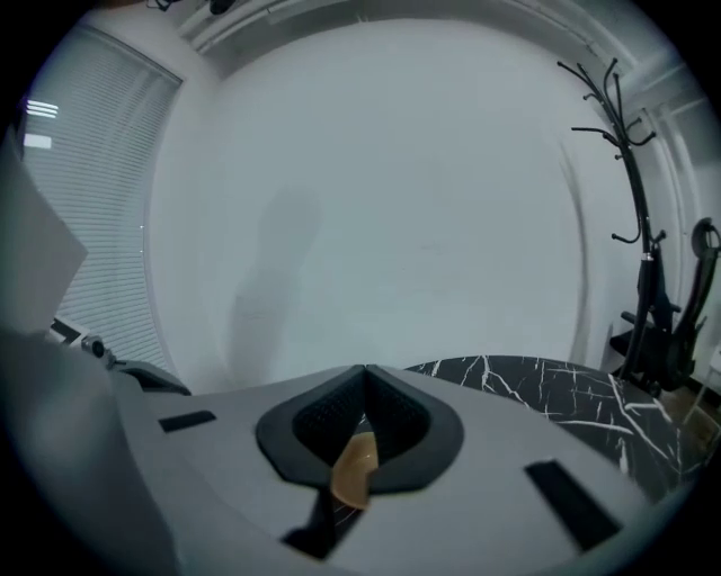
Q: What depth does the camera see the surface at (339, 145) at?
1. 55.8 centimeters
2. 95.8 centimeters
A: 1
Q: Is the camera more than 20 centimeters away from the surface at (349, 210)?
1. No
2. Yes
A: 2
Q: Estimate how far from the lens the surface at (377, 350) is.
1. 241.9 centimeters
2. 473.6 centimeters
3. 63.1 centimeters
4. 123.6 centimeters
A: 3
